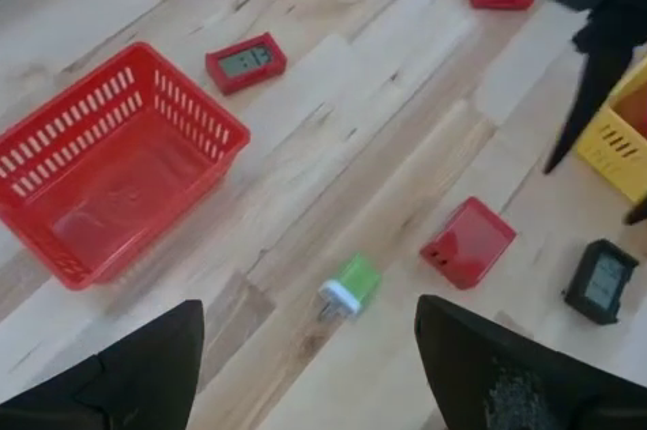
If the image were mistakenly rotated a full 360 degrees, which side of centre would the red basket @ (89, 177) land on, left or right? left
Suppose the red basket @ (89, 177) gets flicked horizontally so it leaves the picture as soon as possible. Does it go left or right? left
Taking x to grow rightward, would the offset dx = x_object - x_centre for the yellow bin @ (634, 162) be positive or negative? positive
